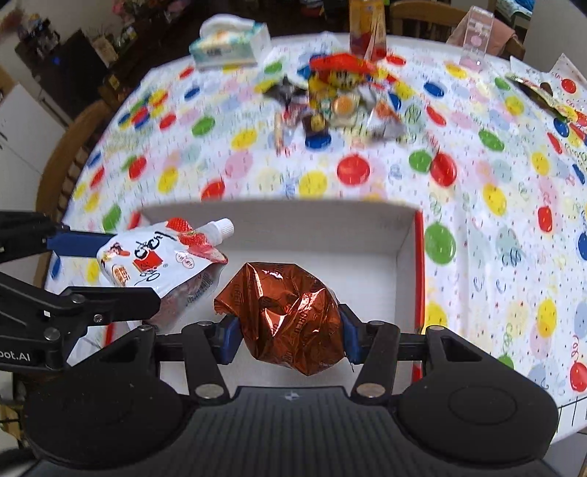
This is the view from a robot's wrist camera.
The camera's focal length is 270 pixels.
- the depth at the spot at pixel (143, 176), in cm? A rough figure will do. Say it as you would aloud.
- Forty-two centimetres.
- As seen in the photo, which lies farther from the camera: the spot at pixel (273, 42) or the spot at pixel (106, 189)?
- The spot at pixel (273, 42).
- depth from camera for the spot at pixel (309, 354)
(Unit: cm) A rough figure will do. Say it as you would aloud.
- Thirteen centimetres.
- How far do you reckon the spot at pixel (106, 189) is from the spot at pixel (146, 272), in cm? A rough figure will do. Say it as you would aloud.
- Forty-one centimetres.
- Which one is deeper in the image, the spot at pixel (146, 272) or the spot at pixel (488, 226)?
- The spot at pixel (488, 226).
